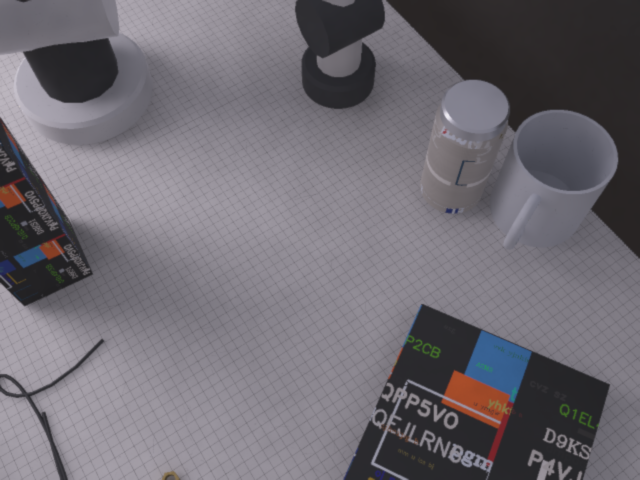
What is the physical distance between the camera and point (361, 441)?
21.27 inches

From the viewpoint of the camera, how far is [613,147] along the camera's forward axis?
58.4 cm

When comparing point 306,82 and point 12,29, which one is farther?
point 306,82

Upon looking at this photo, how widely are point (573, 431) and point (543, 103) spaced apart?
47.9cm

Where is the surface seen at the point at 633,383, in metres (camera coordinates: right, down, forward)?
(0.270, 0.124, 0.585)

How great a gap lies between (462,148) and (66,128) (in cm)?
39.0

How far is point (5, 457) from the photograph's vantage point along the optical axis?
1.833 feet

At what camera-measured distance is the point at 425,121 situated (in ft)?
2.355

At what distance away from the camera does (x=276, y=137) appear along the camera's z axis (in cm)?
70.9

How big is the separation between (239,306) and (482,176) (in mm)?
249

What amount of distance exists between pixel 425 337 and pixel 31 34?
42.9 cm

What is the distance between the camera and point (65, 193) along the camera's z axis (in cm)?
67.8

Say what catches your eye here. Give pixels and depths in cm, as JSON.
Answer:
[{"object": "jar", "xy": [464, 145], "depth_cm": 56.4}]

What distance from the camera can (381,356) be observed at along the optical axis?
597mm

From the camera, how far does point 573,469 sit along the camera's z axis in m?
0.529

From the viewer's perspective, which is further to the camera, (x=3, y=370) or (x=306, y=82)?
(x=306, y=82)

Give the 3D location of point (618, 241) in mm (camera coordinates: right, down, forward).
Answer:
(286, 1, 649)
